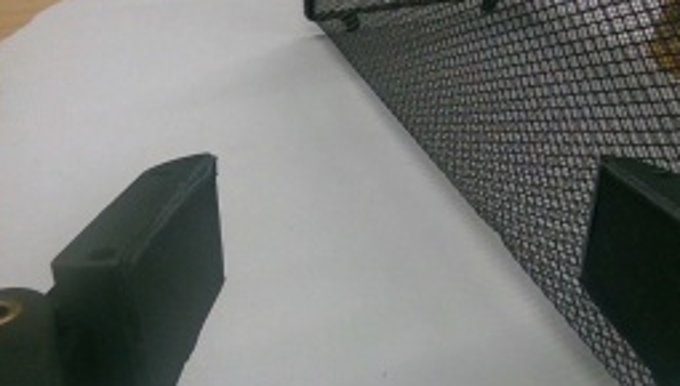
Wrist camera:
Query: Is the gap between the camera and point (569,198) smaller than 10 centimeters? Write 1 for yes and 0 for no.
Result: 0
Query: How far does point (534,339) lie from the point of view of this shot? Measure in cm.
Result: Around 19.5 centimeters.
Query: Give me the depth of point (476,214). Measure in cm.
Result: The camera is 24.6 centimeters from point (476,214).
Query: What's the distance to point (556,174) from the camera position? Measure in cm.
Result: 26.7 centimeters, roughly.
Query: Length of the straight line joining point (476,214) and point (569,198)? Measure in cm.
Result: Roughly 4.5 centimeters in a straight line.
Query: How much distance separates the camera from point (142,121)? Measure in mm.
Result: Approximately 299 millimeters.
